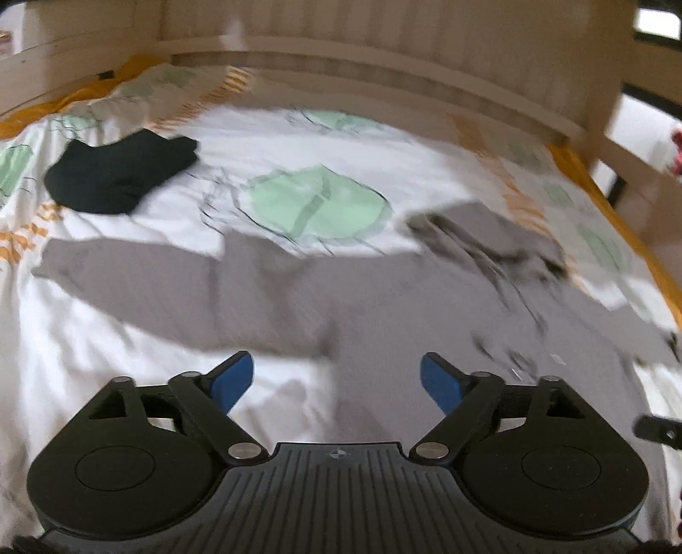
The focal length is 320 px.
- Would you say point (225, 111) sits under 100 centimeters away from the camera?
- yep
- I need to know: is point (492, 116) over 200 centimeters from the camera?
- nope
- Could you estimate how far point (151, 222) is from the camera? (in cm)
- roughly 36.9 centimeters
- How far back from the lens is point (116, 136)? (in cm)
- roughly 52.0 centimeters
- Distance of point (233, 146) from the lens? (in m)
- roughly 0.576 meters
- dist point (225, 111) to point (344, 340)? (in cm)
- roughly 78.6 centimeters
